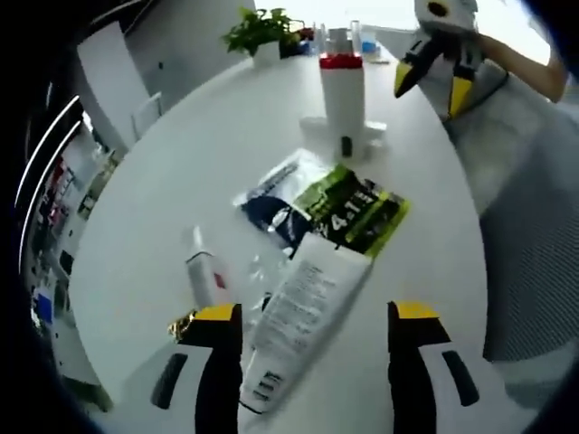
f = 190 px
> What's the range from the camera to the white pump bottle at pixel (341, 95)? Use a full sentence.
Relative to the camera, the white pump bottle at pixel (341, 95) sits at a depth of 14.3 cm.
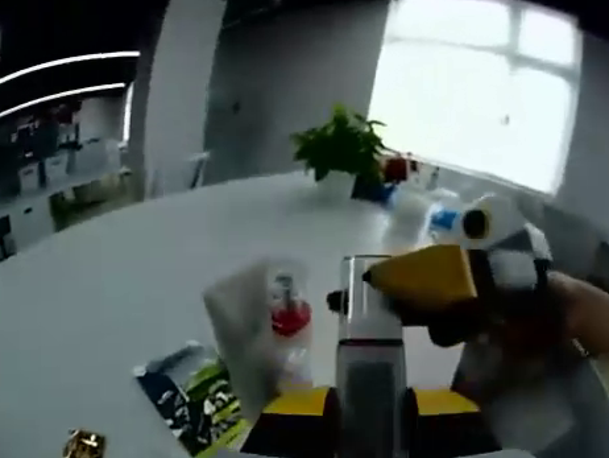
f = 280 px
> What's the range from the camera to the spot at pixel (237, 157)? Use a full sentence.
Relative to the camera, the spot at pixel (237, 157) sits at a depth of 312.2 cm.
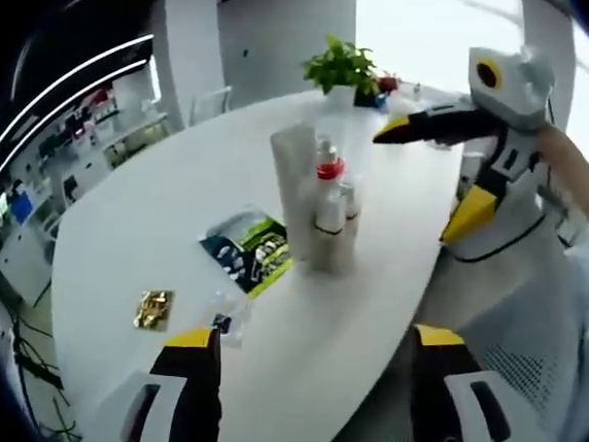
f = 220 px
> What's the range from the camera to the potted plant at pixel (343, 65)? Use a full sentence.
Relative to the camera, the potted plant at pixel (343, 65) sits at a depth of 78.4 cm.
